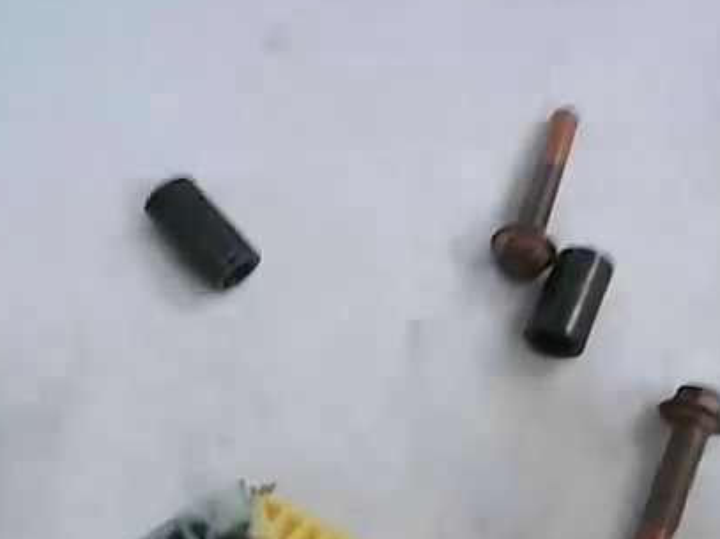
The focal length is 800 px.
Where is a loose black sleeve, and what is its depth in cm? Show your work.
Location: (200, 232)
Opposite edges: (157, 188), (241, 281)
Size in the image = sqrt((241 - 157)^2 + (281 - 188)^2) = 125 px
Physical size: about 3.6 cm
Depth = focal length * physical size / size in the image = 800 * 3.6 / 125 = 23.0 cm
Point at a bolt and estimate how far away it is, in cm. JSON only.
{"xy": [538, 197], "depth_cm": 25.8}
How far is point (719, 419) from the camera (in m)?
0.234
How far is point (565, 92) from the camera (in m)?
0.294
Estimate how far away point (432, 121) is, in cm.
27.9
